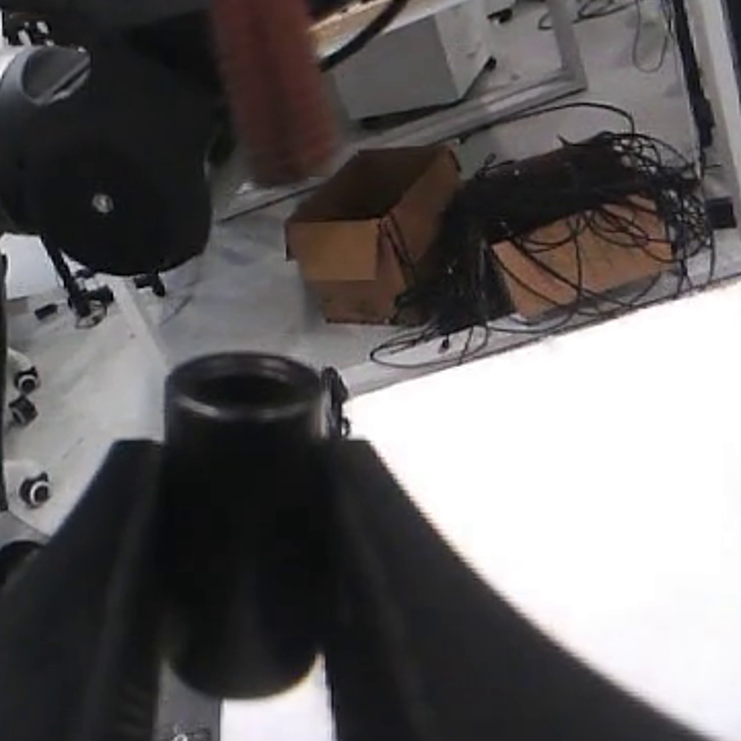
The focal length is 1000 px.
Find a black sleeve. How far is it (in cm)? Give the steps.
Position in the image: (245, 573)
Edges: (244, 699), (256, 353)
Size in pixels = √((256 − 244)² + (699 − 353)²) = 346 px
Real size ≈ 3.6 cm
Depth = focal length × real size / size in pixels = 1000 × 3.6 / 346 = 10.4 cm
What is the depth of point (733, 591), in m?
0.499
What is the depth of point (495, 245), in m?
1.940
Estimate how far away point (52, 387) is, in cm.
254.4
